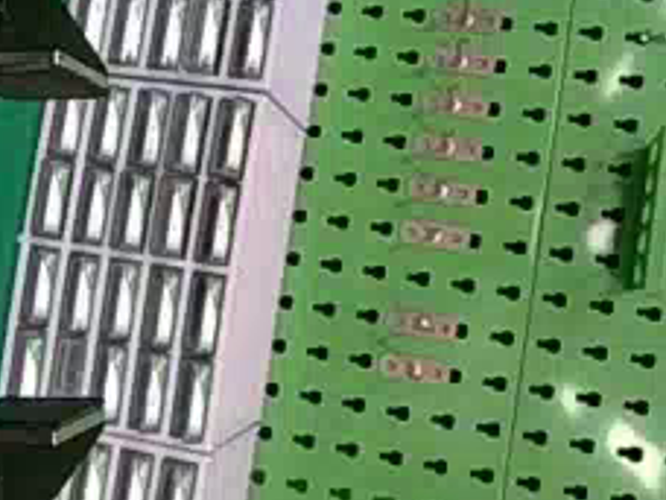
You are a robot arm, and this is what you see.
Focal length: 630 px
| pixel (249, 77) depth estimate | 23 inches |
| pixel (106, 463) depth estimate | 23 inches |
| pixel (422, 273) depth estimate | 28 inches |
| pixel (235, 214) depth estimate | 23 inches |
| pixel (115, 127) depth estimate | 24 inches |
